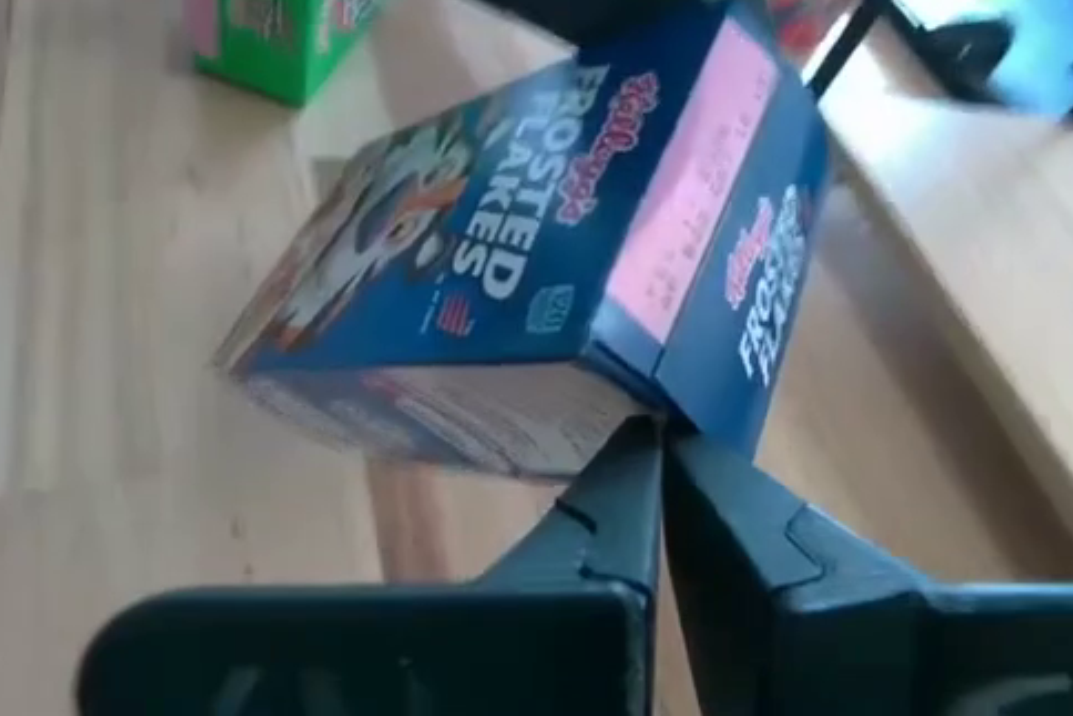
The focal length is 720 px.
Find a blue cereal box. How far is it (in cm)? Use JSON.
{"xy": [533, 284], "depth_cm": 10.5}
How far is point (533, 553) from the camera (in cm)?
6.4
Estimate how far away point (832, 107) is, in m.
0.318
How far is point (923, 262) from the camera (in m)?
0.271
